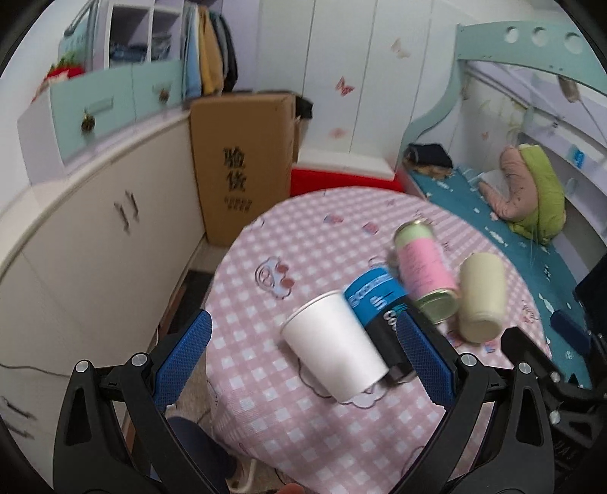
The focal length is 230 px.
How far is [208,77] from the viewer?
85.2cm

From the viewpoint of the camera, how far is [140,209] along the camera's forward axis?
672 millimetres

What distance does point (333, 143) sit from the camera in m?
1.573

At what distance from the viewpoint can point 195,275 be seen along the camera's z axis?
1150 mm

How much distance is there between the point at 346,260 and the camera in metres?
0.331

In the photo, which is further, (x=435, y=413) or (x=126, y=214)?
(x=126, y=214)

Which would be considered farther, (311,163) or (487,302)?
(311,163)

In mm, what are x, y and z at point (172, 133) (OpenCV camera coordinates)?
(-539, -456, 771)

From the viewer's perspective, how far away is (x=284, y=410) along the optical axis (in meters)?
0.173

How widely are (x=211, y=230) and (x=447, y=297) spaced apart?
1258 millimetres

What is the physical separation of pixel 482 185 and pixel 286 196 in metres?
1.378

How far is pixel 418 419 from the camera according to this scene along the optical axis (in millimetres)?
163

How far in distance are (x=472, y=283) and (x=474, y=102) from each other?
1.829m

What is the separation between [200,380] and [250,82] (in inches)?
66.52

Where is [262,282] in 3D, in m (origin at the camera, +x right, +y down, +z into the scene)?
(-0.052, 0.048, 0.289)

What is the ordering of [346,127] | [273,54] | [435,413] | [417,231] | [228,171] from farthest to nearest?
[346,127] → [273,54] → [228,171] → [417,231] → [435,413]

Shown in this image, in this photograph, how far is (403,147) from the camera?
1517mm
